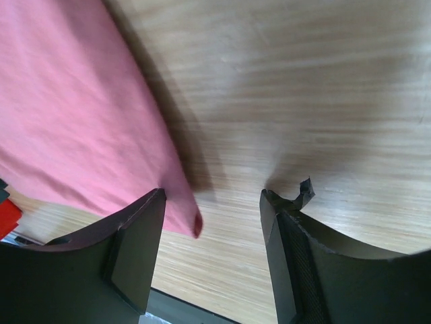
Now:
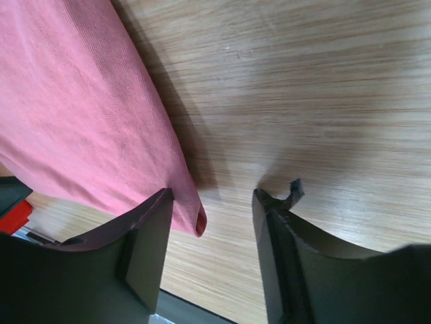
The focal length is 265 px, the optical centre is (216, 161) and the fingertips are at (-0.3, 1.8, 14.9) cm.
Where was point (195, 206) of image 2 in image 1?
[191, 208]
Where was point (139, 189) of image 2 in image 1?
[135, 193]
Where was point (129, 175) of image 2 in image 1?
[126, 181]
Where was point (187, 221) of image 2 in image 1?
[182, 222]
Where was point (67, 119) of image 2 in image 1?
[64, 126]
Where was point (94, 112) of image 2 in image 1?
[92, 120]
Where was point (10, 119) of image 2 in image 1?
[3, 125]
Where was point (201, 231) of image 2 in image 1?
[198, 232]
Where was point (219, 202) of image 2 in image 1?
[215, 203]
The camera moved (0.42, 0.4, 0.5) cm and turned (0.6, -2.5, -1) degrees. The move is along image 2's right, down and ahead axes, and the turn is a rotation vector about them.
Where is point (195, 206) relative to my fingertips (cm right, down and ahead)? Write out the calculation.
Same point in image 1: (191, 208)
Lens distortion: small
Corrected for the turn = (191, 208) rotated by (-0.6, 2.5, 1) degrees = (202, 210)
Disparity in x = 202 - 195 = 7 px, too small to triangulate
Depth by eye ~ 15.4 cm
Right of the camera = (x - centre x) * depth / focal length = (195 - 216) * 15.4 / 265 = -1.2 cm
Down from the camera = (y - centre y) * depth / focal length = (206 - 161) * 15.4 / 265 = 2.6 cm
Offset = (right, down, depth) - fingertips = (-1.2, 2.6, 15.4) - (-0.3, 1.8, 14.9) = (-0.9, 0.8, 0.5) cm
If I closed now, would that point be between the fingertips? yes
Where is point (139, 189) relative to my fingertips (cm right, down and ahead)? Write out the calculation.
Same point in image 1: (135, 193)
Lens distortion: small
Corrected for the turn = (135, 193) rotated by (-0.6, 2.5, 1) degrees = (147, 194)
Disparity in x = 147 - 139 = 8 px, too small to triangulate
Depth by eye ~ 17.3 cm
Right of the camera = (x - centre x) * depth / focal length = (139 - 216) * 17.3 / 265 = -5.0 cm
Down from the camera = (y - centre y) * depth / focal length = (189 - 161) * 17.3 / 265 = 1.8 cm
Offset = (right, down, depth) - fingertips = (-5.0, 1.8, 17.3) - (-0.3, 1.8, 14.9) = (-4.7, 0.0, 2.4) cm
If I closed now, would that point be between the fingertips? no
